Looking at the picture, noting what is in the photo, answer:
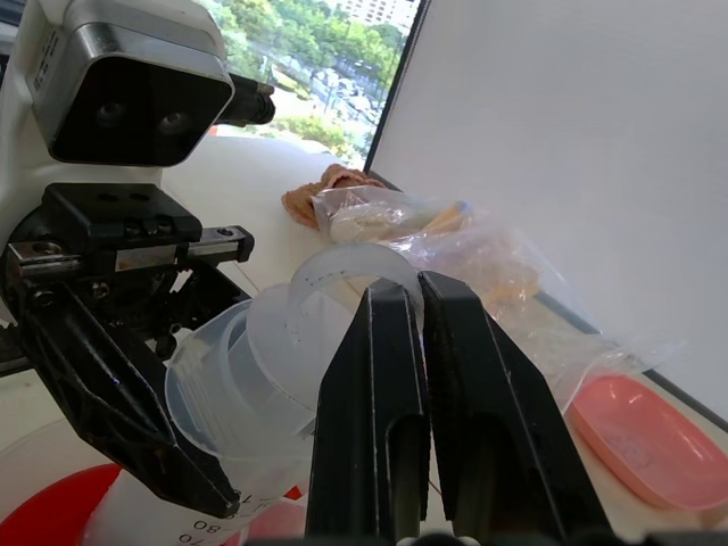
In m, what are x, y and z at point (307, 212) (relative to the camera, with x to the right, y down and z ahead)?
(-0.068, -0.079, 0.593)

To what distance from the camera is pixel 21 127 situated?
118mm

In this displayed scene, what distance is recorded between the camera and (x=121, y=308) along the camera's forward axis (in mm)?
142

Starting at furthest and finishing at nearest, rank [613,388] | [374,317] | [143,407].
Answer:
[613,388] → [143,407] → [374,317]

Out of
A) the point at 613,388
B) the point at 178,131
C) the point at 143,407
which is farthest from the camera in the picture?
the point at 613,388

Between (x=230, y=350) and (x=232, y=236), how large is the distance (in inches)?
2.80

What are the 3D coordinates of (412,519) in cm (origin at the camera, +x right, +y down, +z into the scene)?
(0.7, 3.4, 6.2)

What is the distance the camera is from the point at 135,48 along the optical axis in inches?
4.05

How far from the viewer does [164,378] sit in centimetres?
10.7

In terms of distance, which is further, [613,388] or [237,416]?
[613,388]

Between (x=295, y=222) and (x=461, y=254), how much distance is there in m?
0.234

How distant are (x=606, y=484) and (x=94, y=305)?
0.409 metres

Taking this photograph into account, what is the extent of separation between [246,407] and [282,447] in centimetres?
1.3

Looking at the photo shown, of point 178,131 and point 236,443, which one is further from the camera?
point 178,131

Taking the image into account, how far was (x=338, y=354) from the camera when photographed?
2.78 inches

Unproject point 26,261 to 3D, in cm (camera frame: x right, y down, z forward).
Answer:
(-8.7, -0.3, 11.5)

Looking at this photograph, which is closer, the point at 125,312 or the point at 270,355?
the point at 270,355

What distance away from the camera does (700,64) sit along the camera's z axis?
0.528m

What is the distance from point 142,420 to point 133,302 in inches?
2.36

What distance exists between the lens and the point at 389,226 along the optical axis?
1.818 feet

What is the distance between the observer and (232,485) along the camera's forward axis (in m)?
0.104

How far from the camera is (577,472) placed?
0.188 feet

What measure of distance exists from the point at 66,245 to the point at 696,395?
0.667 meters
